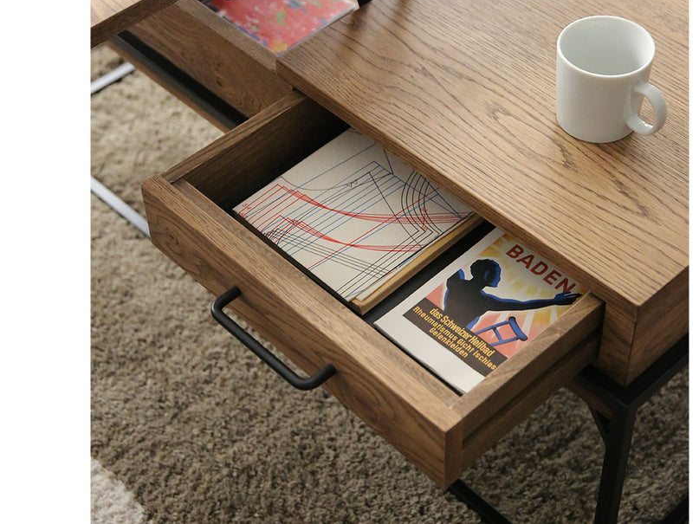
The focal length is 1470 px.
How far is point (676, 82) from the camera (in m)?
1.333
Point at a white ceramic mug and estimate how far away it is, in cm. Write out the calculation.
Location: (605, 80)
Endpoints: (599, 16), (611, 141)
Span in the image = √((611 − 599)² + (141 − 16)²) = 126 px
Actual span ≈ 10.9 cm
Distance = focal length × actual span / span in the image = 1470 × 10.9 / 126 = 127.2 cm
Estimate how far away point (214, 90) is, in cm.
160.3
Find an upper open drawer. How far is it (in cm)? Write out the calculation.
Location: (326, 319)
Endpoints: (171, 170), (510, 426)
Span in the image = √((510 − 171)² + (426 − 170)²) = 425 px
Actual span ≈ 35.5 cm
Distance = focal length × actual span / span in the image = 1470 × 35.5 / 425 = 122.8 cm
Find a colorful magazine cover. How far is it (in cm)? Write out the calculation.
Location: (480, 310)
Endpoints: (404, 348), (559, 268)
Span in the image = √((559 − 404)² + (348 − 268)²) = 174 px
Actual span ≈ 15.0 cm
Distance = focal length × actual span / span in the image = 1470 × 15.0 / 174 = 126.7 cm
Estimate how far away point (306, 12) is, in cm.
166.9
